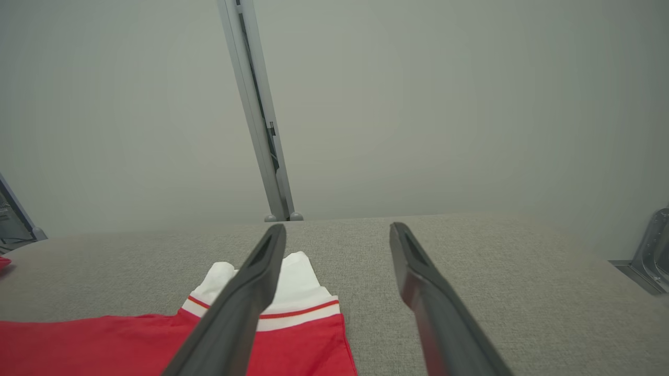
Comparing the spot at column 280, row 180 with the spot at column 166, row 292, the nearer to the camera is the spot at column 166, row 292.
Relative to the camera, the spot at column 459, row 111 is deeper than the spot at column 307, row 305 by 332 mm.
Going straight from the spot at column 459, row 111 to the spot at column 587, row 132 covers 281 mm.
